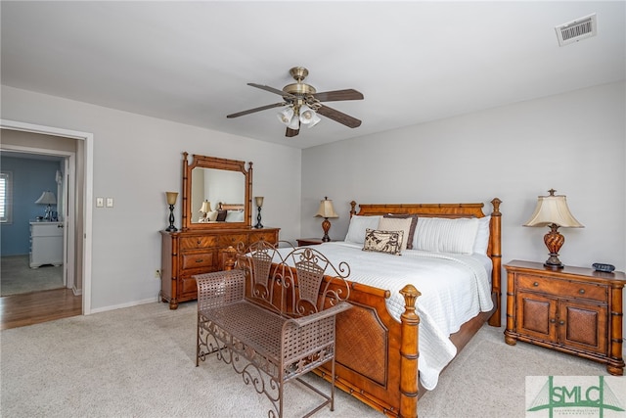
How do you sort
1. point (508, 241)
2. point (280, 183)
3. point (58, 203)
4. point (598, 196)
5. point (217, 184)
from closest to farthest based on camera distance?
point (598, 196) < point (508, 241) < point (217, 184) < point (280, 183) < point (58, 203)

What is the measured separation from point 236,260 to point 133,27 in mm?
1993

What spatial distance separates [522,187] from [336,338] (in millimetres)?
2624

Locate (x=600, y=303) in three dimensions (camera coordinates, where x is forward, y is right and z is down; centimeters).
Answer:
(232, 229, 76)

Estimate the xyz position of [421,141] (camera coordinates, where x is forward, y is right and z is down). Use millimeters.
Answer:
(3947, 1464, -914)

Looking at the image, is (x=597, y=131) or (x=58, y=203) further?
(x=58, y=203)

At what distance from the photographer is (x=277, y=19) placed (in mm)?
1822

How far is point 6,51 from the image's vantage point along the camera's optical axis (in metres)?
2.24

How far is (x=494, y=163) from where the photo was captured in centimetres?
333

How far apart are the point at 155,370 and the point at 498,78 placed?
12.4 feet

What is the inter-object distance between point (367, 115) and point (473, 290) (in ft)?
7.48

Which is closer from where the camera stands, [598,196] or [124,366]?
[124,366]

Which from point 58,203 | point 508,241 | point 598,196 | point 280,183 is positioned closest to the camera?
point 598,196

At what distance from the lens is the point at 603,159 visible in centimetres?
270

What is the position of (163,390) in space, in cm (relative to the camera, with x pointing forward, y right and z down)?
(199, -102, 124)

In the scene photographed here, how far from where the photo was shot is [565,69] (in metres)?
2.46

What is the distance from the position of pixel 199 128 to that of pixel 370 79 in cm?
273

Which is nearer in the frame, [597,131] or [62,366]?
[62,366]

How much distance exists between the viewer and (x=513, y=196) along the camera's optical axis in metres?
3.19

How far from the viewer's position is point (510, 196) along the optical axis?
321 centimetres

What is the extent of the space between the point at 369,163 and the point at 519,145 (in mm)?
1947

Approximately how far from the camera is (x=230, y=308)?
2.36 m

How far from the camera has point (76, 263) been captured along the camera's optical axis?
4.38 m
